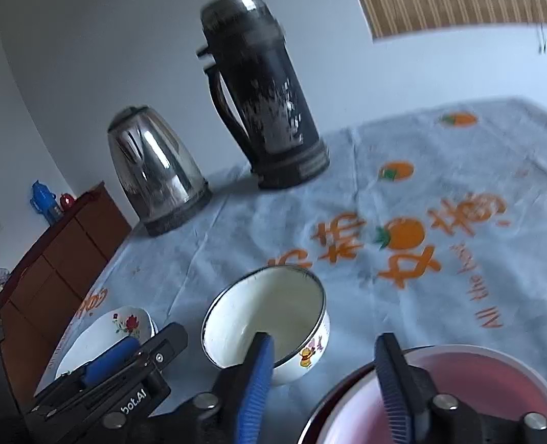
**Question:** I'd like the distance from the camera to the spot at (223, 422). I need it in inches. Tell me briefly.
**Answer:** Approximately 2.9 in.

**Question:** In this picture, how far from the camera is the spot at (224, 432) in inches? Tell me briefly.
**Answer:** About 2.7 in from the camera.

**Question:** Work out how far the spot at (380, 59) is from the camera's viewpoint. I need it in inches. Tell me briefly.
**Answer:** Roughly 57.8 in from the viewpoint.

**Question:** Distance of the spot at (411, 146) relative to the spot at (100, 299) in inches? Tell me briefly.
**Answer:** Estimated: 23.5 in.

